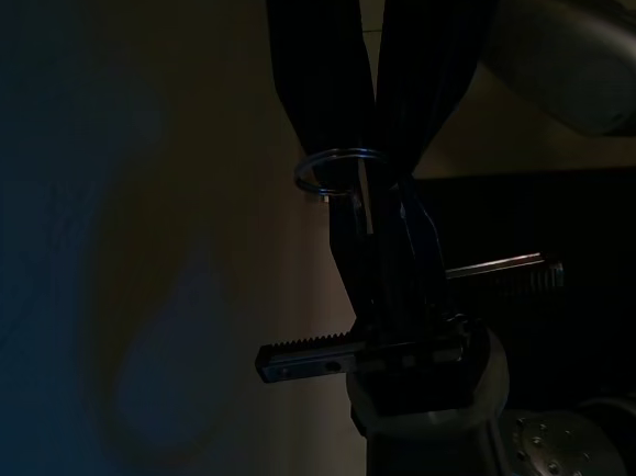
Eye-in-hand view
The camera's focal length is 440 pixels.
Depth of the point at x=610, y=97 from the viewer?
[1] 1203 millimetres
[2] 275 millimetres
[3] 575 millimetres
2
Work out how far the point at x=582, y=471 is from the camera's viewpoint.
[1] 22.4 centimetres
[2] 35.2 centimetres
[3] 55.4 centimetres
1
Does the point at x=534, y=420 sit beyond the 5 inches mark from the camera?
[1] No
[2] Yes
2
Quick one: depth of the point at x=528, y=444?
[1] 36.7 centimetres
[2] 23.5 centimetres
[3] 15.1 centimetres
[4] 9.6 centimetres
2
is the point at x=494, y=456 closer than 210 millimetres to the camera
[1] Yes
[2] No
1
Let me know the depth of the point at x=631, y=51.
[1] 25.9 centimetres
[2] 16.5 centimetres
1
